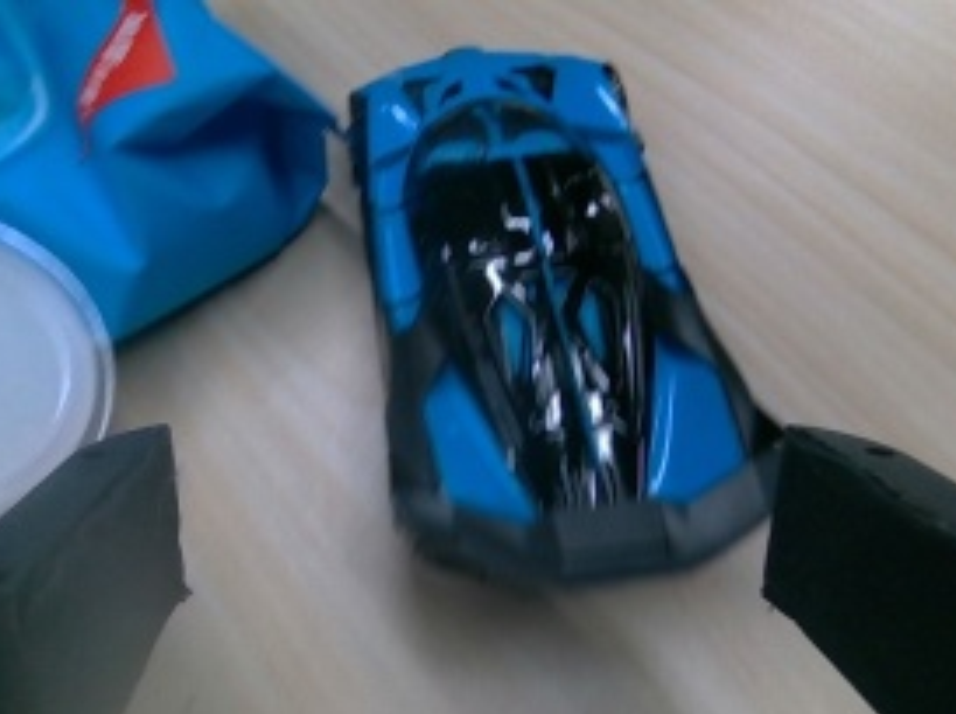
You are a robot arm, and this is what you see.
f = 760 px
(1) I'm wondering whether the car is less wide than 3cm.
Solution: No.
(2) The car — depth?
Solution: 13.5cm.
